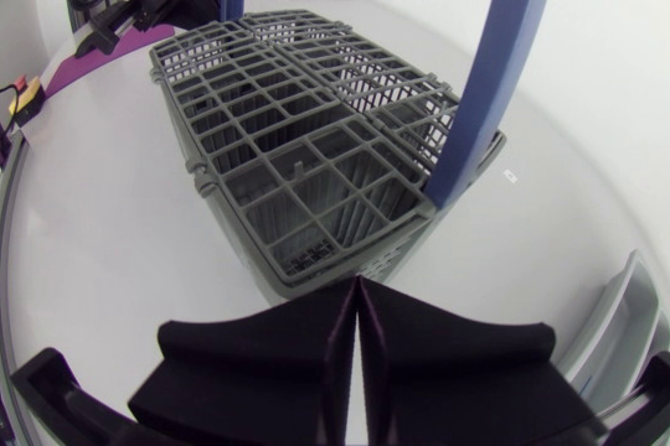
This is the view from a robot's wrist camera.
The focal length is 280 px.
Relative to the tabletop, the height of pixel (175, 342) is 15.3 cm.
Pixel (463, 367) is 15.9 cm above the tabletop.
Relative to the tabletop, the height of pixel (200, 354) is 15.2 cm.
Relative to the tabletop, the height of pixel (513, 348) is 16.2 cm.
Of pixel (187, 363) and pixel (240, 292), pixel (240, 292) is lower.
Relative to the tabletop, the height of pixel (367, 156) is 12.1 cm.
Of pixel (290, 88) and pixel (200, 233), pixel (200, 233) is lower.
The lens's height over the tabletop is 20.0 cm.
